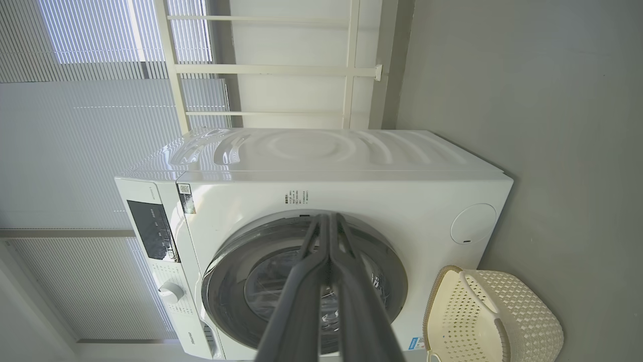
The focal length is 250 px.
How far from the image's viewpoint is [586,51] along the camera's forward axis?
0.321 meters

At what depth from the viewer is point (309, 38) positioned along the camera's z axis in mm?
1063

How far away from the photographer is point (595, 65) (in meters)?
0.309

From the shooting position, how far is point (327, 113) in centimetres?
118.7

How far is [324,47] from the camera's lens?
1.078m
